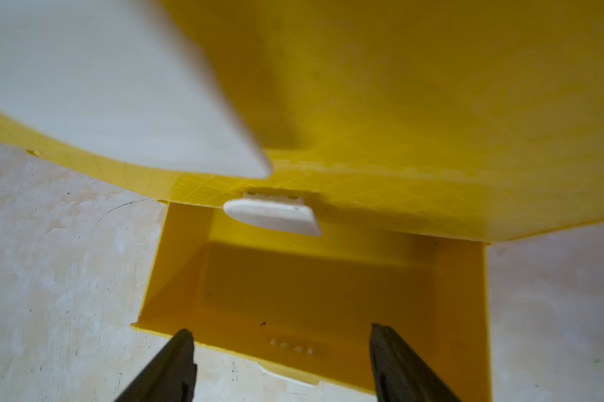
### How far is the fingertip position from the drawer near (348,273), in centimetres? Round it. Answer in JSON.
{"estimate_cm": 11}

